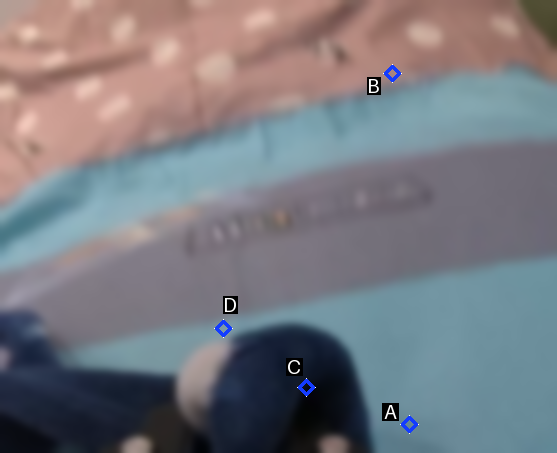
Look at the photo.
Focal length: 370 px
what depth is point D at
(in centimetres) 19.1 cm
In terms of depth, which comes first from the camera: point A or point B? point A
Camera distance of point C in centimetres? 8.7 cm
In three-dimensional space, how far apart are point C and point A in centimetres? 7.6 cm
